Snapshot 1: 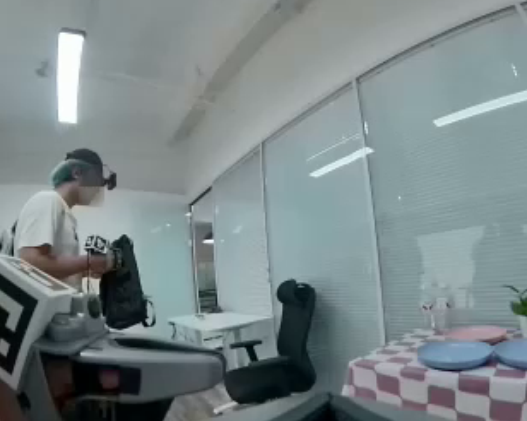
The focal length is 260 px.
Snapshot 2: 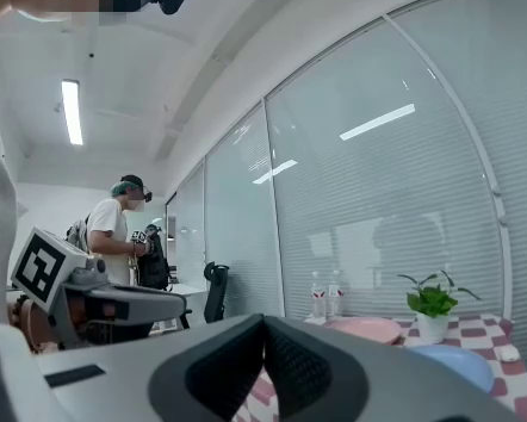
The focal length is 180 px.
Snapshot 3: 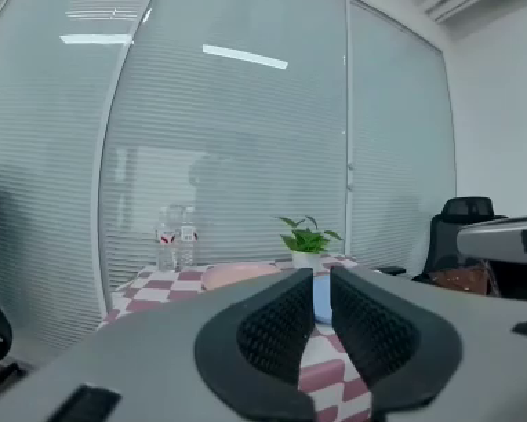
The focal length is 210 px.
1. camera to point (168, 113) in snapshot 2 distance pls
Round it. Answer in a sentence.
The camera sees point (168, 113) in snapshot 2 at a depth of 8 feet.
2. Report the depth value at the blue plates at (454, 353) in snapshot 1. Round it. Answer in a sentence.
Looking through the camera, the blue plates at (454, 353) in snapshot 1 is about 2 feet away.
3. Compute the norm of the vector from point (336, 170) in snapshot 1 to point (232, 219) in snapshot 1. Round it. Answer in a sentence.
From point (336, 170) in snapshot 1 to point (232, 219) in snapshot 1 it is 5 feet.
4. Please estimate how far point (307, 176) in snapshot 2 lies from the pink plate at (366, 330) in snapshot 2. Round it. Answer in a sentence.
A string stretched from point (307, 176) in snapshot 2 to the pink plate at (366, 330) in snapshot 2 would measure 3 feet.
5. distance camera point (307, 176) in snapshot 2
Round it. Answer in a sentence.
The depth of point (307, 176) in snapshot 2 is 3 feet.
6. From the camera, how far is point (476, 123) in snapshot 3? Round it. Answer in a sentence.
The estimated depth of point (476, 123) in snapshot 3 from the camera is 3 feet.
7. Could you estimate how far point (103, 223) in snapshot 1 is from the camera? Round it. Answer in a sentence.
The camera depth at point (103, 223) in snapshot 1 is 10 feet.
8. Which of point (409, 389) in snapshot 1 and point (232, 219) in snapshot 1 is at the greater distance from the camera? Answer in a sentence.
From the camera's viewpoint, the farther of point (409, 389) in snapshot 1 and point (232, 219) in snapshot 1 is point (232, 219) in snapshot 1.
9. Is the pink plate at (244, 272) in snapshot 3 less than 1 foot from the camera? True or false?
False.
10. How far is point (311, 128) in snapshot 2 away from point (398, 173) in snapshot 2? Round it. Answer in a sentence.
Point (311, 128) in snapshot 2 and point (398, 173) in snapshot 2 sit about 2 feet from each other.
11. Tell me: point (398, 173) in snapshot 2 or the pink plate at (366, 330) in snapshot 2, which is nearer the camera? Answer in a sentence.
Of the two, point (398, 173) in snapshot 2 and the pink plate at (366, 330) in snapshot 2, the one nearest the camera is the pink plate at (366, 330) in snapshot 2.
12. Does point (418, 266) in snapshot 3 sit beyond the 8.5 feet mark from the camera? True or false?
False.
